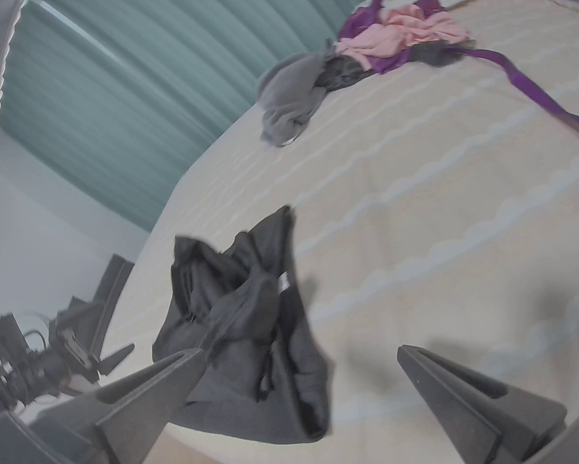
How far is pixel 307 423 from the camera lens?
0.110 m

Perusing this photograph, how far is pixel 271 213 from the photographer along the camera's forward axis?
29.8 centimetres

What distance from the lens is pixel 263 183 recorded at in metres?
0.374

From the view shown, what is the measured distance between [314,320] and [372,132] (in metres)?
0.234

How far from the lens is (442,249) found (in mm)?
124

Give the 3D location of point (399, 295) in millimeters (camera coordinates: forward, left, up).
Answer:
(129, -75, -42)

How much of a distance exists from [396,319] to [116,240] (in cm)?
283.9

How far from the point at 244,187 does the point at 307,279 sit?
289mm

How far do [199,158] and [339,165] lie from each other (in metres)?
1.422

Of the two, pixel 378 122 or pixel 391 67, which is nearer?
pixel 378 122

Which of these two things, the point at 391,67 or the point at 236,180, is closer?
the point at 391,67

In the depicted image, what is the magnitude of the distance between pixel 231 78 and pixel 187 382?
5.628 feet

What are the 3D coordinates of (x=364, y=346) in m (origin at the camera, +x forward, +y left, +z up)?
(0.125, -0.050, -0.076)

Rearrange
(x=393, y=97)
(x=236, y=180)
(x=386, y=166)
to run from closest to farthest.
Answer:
(x=386, y=166)
(x=393, y=97)
(x=236, y=180)

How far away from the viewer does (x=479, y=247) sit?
0.352 ft

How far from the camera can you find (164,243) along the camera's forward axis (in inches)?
26.91

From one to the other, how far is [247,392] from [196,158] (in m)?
1.959

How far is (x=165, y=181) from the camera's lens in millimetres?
1919

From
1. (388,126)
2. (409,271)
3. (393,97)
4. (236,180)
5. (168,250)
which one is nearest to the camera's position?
(409,271)

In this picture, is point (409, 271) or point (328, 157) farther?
point (328, 157)

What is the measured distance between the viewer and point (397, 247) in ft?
0.490

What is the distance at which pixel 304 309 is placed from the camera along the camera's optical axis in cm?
17.6

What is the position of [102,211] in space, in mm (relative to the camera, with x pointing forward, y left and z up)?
(2026, 2208, 278)
